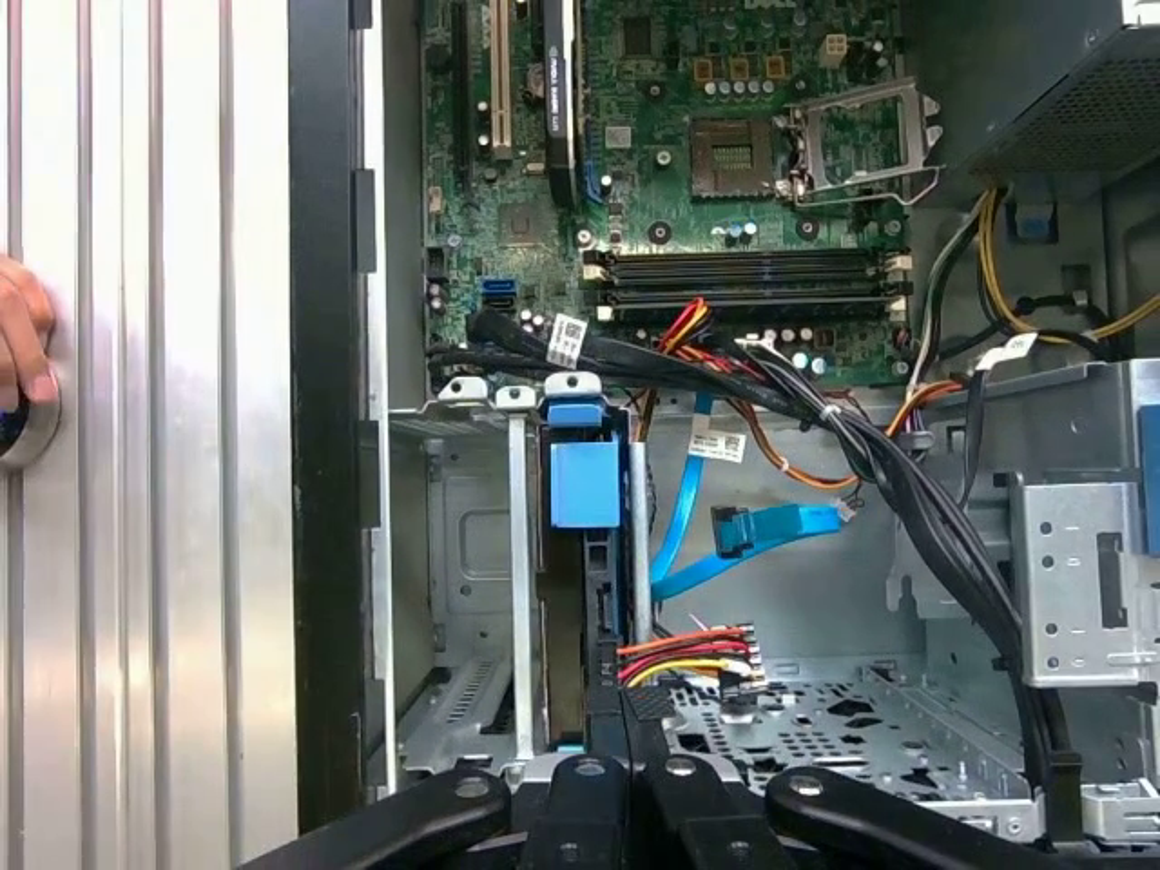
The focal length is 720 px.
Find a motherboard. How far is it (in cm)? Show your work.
Location: (638, 158)
Endpoints: (426, 193), (898, 193)
Size in the image = 898 - 426 = 472 px
Real size ≈ 23.6 cm
Distance from the camera = focal length × real size / size in the image = 720 × 23.6 / 472 = 36.0 cm
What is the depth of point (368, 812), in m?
0.096
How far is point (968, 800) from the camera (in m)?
0.234
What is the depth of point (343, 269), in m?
0.209
